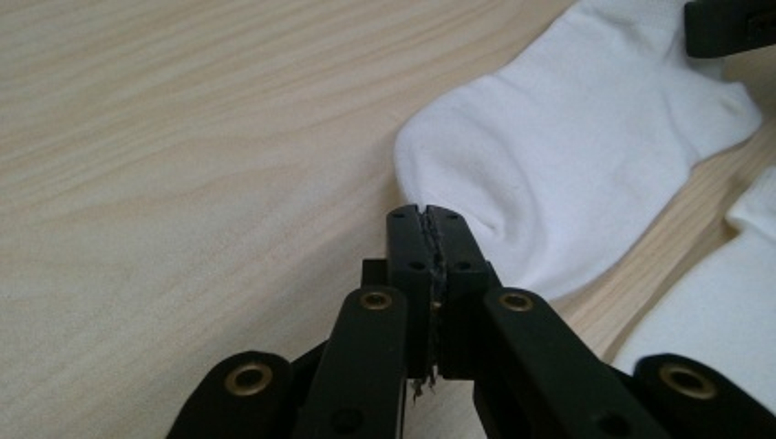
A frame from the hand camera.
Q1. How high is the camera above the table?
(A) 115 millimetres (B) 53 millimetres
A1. A

